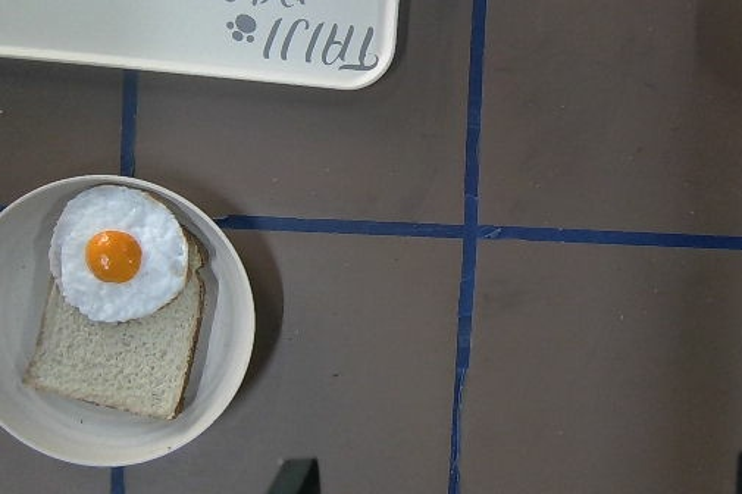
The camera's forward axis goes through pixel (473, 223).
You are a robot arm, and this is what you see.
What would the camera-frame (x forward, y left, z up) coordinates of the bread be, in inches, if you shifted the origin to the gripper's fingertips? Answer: 12.3, 9.7, -1.5
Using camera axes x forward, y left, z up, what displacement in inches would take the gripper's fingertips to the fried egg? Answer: 11.6, 9.7, 1.5
